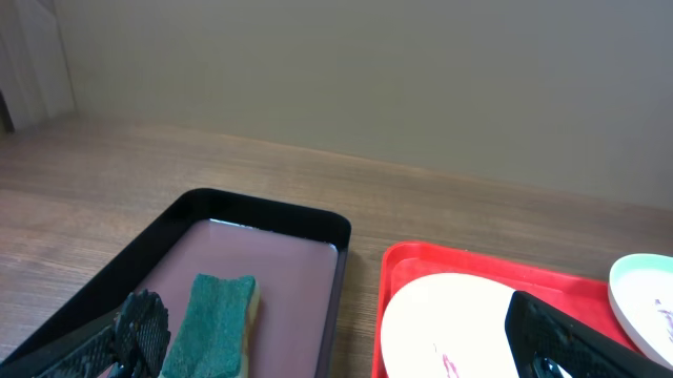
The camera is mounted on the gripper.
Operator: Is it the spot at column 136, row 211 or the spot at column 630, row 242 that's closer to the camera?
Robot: the spot at column 136, row 211
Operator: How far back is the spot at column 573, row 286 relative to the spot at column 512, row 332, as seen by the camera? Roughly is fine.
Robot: ~28 centimetres
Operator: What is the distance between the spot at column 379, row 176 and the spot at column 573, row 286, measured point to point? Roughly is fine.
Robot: ~30 centimetres
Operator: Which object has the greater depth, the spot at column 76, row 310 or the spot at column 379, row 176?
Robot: the spot at column 379, row 176
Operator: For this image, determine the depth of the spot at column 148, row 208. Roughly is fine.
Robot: ~41 centimetres
